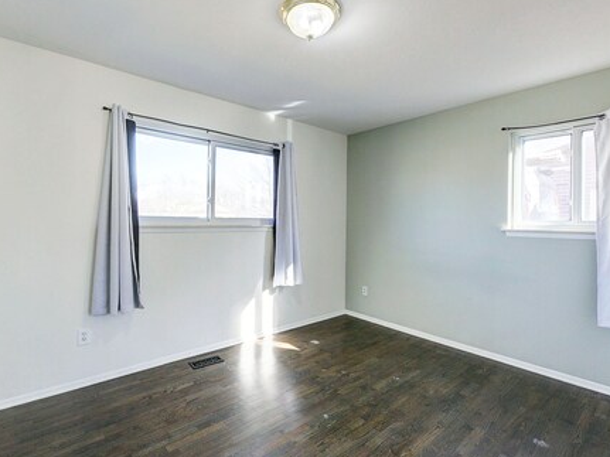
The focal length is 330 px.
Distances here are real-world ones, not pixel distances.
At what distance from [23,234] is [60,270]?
332 millimetres

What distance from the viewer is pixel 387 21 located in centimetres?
191

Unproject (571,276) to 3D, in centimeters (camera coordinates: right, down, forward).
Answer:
(204, 37, 272)

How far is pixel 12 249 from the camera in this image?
2.05 m

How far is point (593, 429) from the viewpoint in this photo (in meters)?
2.12

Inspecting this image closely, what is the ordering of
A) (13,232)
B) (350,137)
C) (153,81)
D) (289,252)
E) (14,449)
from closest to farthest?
1. (14,449)
2. (13,232)
3. (153,81)
4. (289,252)
5. (350,137)

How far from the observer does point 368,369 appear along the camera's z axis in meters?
2.81

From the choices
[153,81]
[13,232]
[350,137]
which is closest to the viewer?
[13,232]

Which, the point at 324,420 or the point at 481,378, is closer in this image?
the point at 324,420

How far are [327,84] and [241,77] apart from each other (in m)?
0.71

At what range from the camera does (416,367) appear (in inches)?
114

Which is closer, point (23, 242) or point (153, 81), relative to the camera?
point (23, 242)

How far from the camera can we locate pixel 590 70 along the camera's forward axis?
2559mm

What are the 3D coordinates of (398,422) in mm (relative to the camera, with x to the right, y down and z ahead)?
(561, 1189, 2104)

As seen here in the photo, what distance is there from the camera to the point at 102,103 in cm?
239

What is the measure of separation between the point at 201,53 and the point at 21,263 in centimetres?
185

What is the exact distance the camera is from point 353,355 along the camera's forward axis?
3083 mm

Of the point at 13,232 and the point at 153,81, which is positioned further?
the point at 153,81

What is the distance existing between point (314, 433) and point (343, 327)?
1.96 metres

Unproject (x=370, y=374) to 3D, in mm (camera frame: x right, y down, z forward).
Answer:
(507, 1169, 2733)

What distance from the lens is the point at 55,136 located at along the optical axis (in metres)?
2.19

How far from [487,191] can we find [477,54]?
4.31 ft

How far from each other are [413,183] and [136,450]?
3.31m
